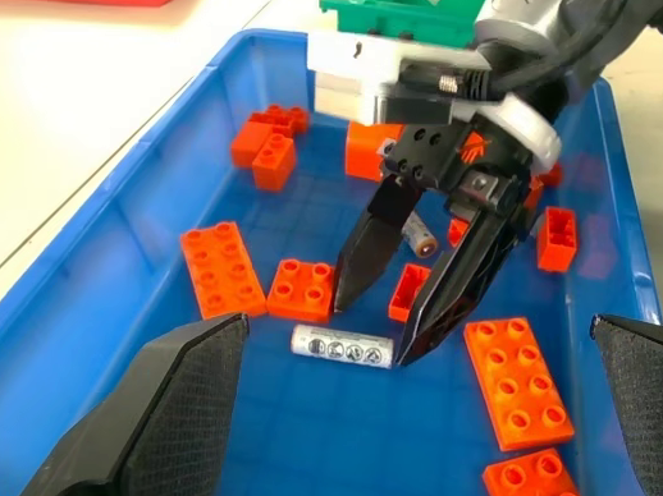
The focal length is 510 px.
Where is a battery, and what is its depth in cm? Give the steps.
Location: (339, 347)
Edge pixels: (292, 338), (392, 354)
Apparent size = sqrt((392 - 292)**2 + (354 - 338)**2) = 101 px
Physical size ~ 4.4 cm
Depth = focal length * physical size / apparent size = 510 * 4.4 / 101 = 22.2 cm
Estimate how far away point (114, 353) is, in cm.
21.7
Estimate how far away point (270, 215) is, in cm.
28.3
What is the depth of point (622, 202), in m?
0.22
